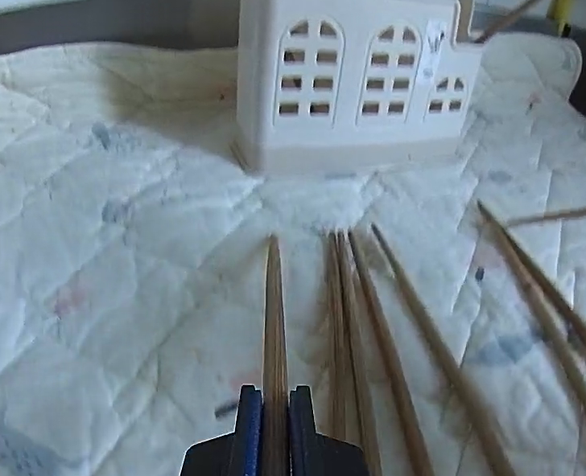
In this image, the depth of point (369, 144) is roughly 37.2 centimeters.
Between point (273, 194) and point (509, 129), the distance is 30.6 centimeters.
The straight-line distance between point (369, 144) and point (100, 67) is 24.1 centimeters.
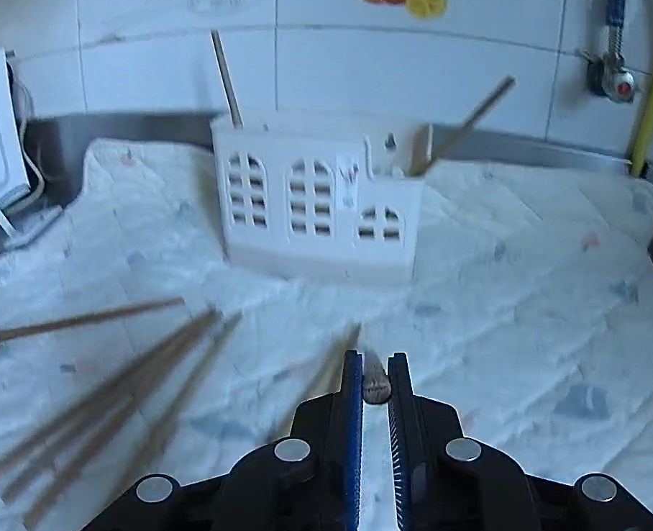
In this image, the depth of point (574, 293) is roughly 39.4 centimeters.
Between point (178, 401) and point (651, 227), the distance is 54.7 centimeters.
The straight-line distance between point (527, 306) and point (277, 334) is 22.7 centimeters.
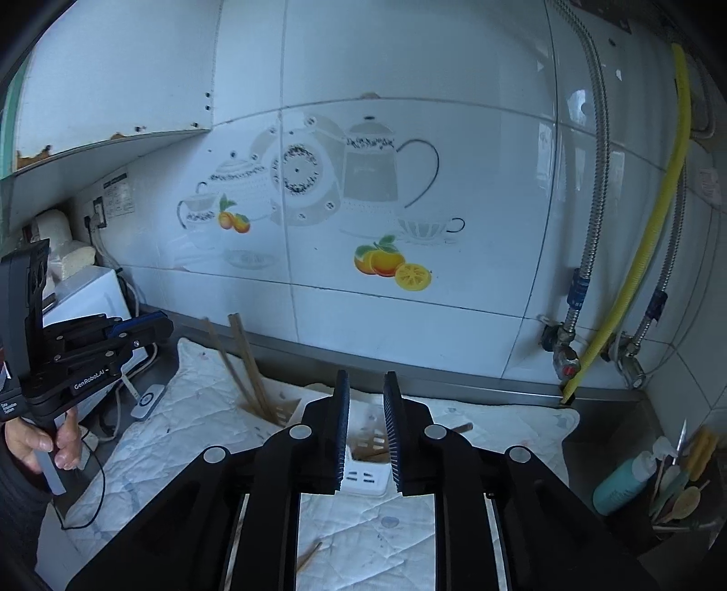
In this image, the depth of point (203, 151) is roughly 33.0 centimeters.
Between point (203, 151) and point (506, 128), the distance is 41.6 centimeters.
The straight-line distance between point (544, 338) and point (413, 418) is 32.7 centimeters.
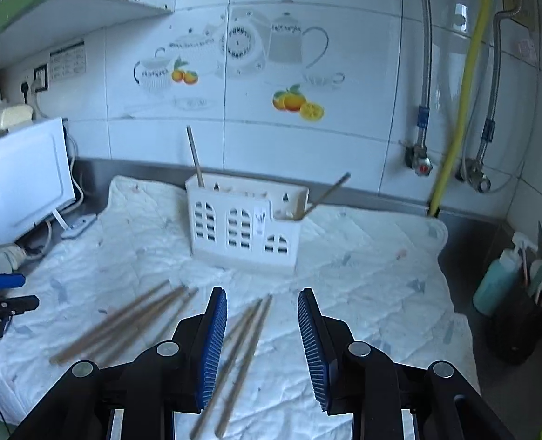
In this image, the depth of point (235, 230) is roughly 45.9 centimeters.
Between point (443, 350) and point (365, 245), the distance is 27.5 centimeters.
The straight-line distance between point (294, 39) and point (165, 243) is 46.7 centimeters.
